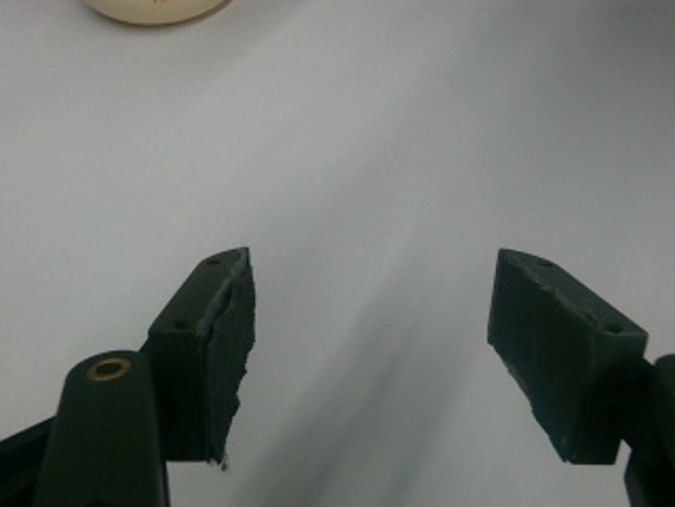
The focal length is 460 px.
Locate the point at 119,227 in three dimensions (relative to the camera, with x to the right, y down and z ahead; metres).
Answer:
(-0.094, -0.011, 0.195)

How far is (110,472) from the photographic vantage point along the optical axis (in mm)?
50

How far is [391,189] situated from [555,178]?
0.077m

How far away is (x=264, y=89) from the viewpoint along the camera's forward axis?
0.773ft

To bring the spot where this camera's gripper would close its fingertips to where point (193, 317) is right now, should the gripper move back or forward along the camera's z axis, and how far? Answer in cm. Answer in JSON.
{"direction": "back", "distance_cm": 4.0}

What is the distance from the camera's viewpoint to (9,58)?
0.798ft

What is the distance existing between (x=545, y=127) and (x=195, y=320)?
8.35 inches

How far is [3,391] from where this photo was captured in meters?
0.161

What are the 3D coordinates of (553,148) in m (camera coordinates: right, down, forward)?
(0.104, -0.050, 0.221)

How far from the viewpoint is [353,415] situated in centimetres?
16.1

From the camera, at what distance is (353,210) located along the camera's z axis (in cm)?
20.1

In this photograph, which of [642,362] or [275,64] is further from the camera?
[275,64]

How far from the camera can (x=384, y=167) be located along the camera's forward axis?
21.3 cm

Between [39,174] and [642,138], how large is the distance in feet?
0.948

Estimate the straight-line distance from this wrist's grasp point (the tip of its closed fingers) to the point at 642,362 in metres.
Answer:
0.058

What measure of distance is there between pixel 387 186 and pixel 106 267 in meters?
0.125

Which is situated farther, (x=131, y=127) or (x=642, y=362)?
(x=131, y=127)

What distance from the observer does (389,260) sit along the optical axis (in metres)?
0.190

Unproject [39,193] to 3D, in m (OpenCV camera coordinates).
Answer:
(-0.134, -0.027, 0.202)

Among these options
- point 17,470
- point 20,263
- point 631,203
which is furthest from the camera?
point 631,203

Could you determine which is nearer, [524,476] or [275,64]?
[524,476]

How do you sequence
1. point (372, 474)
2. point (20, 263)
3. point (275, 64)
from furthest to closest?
point (275, 64) → point (20, 263) → point (372, 474)

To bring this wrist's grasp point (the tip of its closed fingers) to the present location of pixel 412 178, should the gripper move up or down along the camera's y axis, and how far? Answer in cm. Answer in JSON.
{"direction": "up", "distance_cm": 4.1}

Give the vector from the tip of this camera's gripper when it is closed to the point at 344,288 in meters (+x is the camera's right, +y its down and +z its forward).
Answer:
(-0.006, 0.007, 0.071)

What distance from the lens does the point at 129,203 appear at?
0.201 meters

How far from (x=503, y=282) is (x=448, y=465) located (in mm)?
86

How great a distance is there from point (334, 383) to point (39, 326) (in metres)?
0.115
